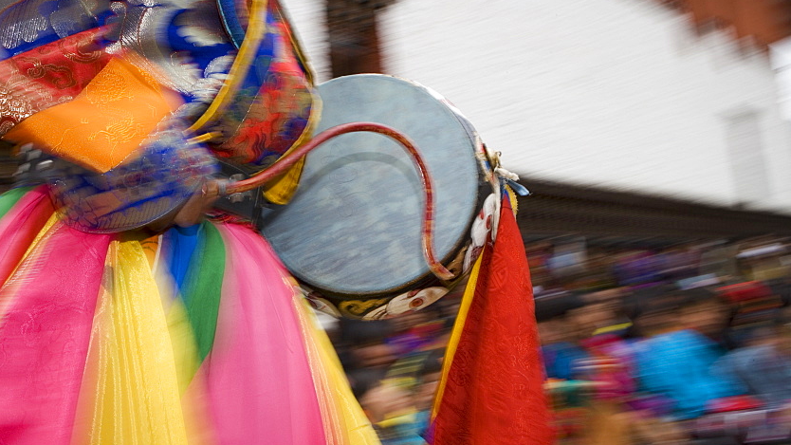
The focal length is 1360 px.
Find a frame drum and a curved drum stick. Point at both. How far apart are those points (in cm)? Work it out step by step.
Frame drum: at (379, 200), depth ≈ 245.3 cm
Curved drum stick: at (342, 131), depth ≈ 227.4 cm
Gap across the image ≈ 13.5 cm
Depth gap = 245.3 − 227.4 = 17.9 cm
Total distance = √(gap across the image² + depth gap²) = √(13.5² + 17.9²) = 22.4 cm
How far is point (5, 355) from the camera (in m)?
1.81
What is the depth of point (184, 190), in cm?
200.2
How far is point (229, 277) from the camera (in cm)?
201.0
